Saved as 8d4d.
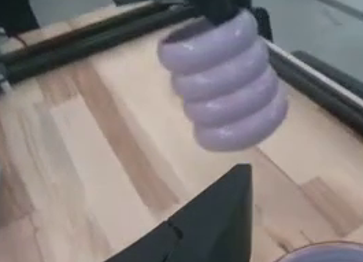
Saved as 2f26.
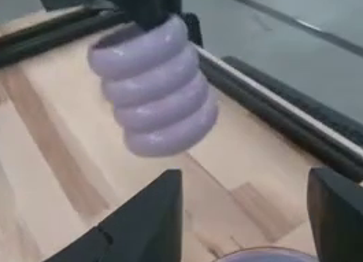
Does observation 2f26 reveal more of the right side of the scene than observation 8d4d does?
Yes
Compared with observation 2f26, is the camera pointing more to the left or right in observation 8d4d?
Left
